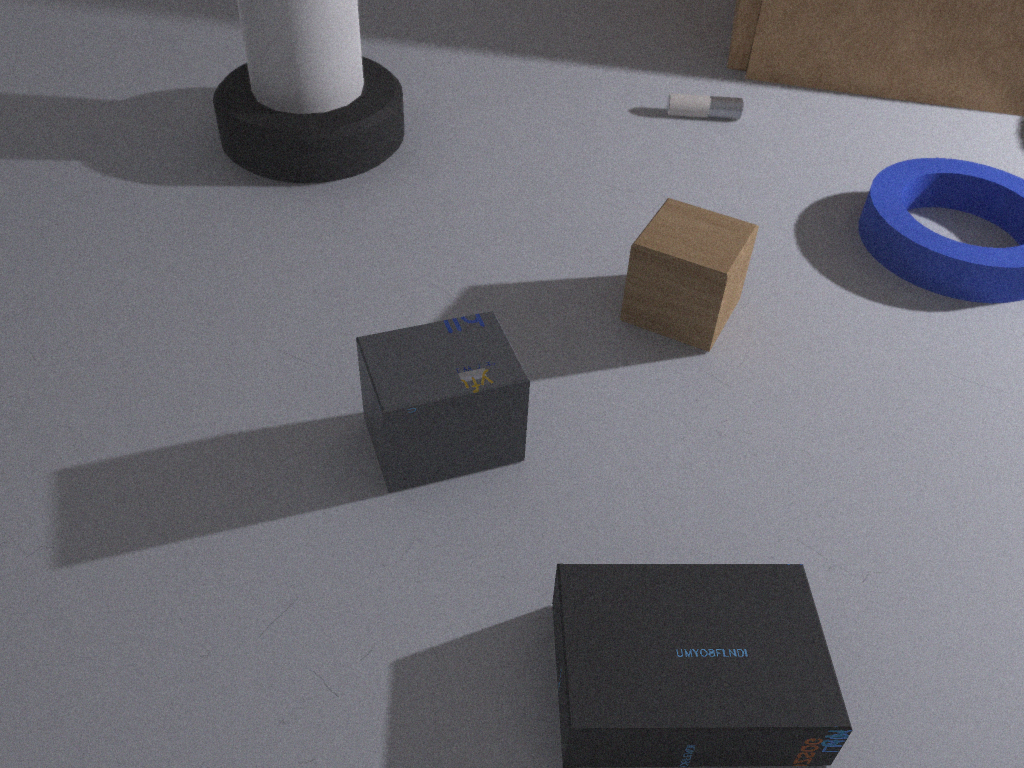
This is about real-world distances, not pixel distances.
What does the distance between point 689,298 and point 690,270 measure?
0.02 meters

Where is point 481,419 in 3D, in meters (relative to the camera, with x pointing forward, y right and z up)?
(0.384, -0.012, -0.015)

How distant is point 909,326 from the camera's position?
0.49 metres

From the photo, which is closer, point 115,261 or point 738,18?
point 115,261

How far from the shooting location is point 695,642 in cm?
31.9

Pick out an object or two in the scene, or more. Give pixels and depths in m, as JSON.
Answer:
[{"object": "box", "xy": [693, 667], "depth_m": 0.312}]

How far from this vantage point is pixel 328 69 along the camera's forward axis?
544 mm

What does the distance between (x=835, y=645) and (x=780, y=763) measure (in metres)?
0.06

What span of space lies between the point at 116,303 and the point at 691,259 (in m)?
0.29

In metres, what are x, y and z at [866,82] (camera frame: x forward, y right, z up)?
(0.673, 0.255, 0.217)

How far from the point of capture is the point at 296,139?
0.54 meters

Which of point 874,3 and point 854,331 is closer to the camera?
point 854,331

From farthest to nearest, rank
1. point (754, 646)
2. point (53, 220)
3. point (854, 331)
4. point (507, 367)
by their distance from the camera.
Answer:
point (53, 220), point (854, 331), point (507, 367), point (754, 646)

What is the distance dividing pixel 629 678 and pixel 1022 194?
40.5 centimetres

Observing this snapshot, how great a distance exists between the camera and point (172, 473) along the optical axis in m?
0.40

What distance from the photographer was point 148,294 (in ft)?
1.59

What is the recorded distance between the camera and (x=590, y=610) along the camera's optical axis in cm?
32.7

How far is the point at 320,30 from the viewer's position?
52.7 centimetres
